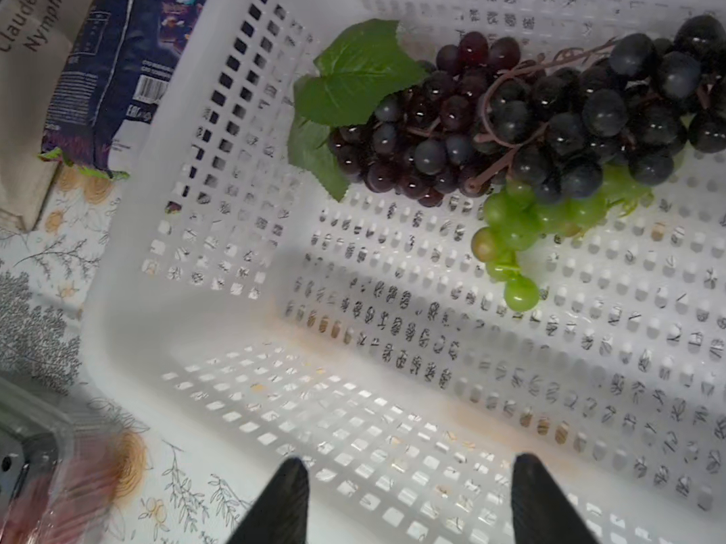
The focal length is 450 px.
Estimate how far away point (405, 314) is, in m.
0.279
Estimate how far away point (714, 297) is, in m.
0.229
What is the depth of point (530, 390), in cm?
25.0
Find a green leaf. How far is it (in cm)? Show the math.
Pixel: (364, 66)
Endpoints: (301, 116), (398, 43)
Apparent size = sqrt((398 - 301)**2 + (116 - 43)**2) = 121 px
Actual size ~ 6.8 cm
Depth = focal length * actual size / apparent size = 450 * 6.8 / 121 = 25.3 cm
